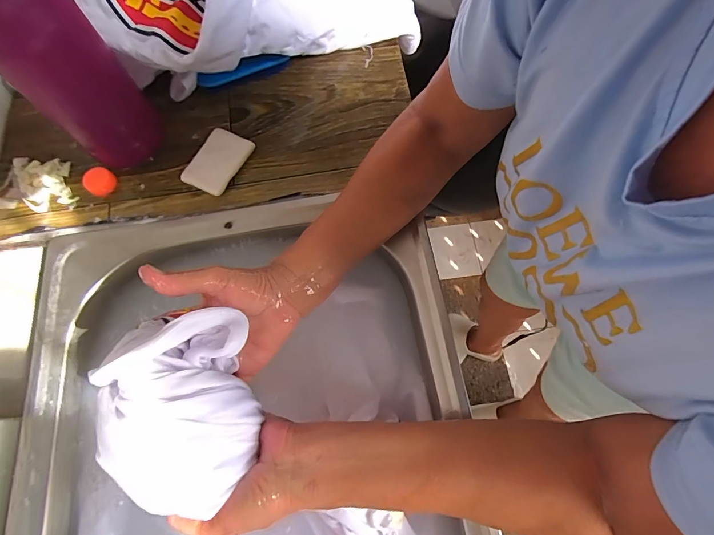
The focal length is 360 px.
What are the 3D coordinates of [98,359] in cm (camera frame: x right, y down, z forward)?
(-26.8, 9.6, 37.5)

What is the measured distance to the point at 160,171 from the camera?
0.41 meters

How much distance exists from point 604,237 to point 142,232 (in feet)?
1.36

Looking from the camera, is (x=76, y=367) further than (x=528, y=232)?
Yes

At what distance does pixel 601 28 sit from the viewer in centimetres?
15.2

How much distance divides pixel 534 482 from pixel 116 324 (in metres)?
0.41

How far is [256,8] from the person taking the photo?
0.37 meters

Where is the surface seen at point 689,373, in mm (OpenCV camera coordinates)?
(154, 49, 167)

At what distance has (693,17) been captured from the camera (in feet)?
0.42

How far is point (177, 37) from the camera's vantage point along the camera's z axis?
37.9 centimetres

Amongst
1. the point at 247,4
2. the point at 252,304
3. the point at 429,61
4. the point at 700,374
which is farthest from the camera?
the point at 429,61

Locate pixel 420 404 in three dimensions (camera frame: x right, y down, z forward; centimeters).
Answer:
(6.1, 13.1, 34.7)

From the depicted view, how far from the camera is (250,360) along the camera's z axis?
32.3 centimetres

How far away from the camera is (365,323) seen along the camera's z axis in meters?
0.38

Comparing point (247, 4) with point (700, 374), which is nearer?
point (700, 374)

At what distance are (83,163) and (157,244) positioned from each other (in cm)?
14.8

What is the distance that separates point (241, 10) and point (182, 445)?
0.39 m

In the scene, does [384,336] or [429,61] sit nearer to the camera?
[384,336]

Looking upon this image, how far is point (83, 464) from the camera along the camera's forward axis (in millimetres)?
341

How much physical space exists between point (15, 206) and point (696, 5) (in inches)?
22.61

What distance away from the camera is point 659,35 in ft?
0.44

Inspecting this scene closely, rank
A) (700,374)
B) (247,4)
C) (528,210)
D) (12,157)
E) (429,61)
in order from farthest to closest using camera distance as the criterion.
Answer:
(429,61) > (12,157) > (247,4) > (528,210) > (700,374)

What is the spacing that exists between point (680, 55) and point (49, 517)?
51.9cm
